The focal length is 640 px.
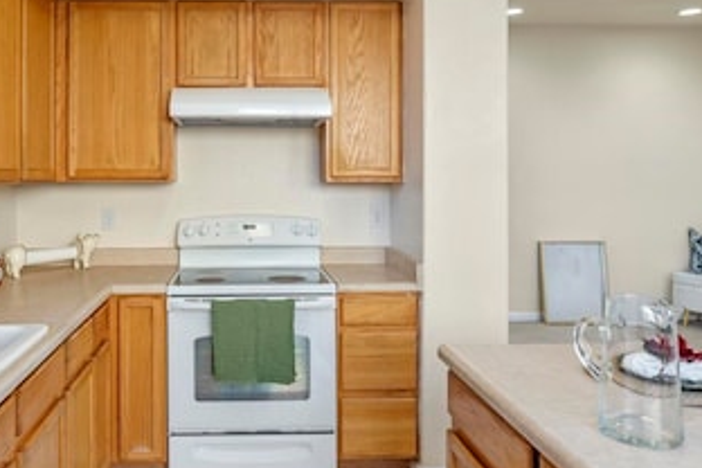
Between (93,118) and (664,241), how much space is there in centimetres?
520

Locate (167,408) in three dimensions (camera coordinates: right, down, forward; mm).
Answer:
(-826, 765, 2821)

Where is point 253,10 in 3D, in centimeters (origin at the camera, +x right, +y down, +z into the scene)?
(-49, -111, 304)

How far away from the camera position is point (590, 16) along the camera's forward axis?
5.58 m

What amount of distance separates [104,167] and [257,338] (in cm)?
116

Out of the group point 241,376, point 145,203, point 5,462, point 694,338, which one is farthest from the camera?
point 694,338

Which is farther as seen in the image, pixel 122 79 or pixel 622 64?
pixel 622 64

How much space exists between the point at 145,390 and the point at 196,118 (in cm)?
126

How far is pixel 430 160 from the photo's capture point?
9.46ft

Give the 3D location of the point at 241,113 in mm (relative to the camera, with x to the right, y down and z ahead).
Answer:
(-524, -570, 2930)

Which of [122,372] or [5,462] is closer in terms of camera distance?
[5,462]

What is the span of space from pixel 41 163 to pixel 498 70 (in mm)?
2078

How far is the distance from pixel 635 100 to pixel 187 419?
5.03 m

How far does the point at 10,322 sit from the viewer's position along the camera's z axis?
1.94m

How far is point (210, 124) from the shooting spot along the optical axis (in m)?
3.24

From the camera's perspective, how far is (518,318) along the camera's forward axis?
6.09m

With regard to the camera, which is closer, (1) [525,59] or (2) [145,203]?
(2) [145,203]

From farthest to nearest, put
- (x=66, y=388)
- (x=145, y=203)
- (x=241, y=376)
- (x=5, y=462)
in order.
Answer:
1. (x=145, y=203)
2. (x=241, y=376)
3. (x=66, y=388)
4. (x=5, y=462)

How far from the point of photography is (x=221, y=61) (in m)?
3.04

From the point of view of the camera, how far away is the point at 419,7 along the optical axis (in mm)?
2883

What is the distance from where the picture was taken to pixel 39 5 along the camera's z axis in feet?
8.58

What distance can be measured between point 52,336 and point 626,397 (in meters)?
1.50

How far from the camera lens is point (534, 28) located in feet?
19.4
